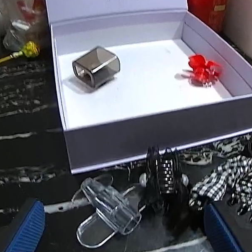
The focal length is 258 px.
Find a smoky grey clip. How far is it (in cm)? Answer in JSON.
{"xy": [95, 66], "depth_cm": 30.4}
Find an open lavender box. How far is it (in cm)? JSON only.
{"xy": [165, 134], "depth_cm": 24.4}
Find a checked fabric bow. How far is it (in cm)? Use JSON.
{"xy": [227, 180], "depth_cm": 19.0}
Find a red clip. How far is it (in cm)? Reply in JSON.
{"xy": [203, 71], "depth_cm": 32.4}
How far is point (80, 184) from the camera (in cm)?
23.8
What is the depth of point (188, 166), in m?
0.250
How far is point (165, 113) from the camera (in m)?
0.220
